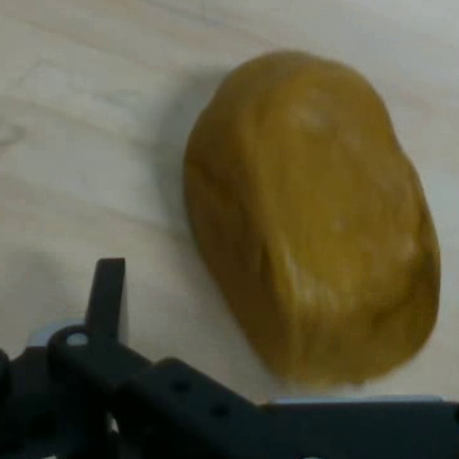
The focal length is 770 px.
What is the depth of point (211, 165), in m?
0.21
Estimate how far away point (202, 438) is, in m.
0.10
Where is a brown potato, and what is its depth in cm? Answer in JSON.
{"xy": [310, 233], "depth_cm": 19.2}
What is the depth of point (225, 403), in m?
0.11
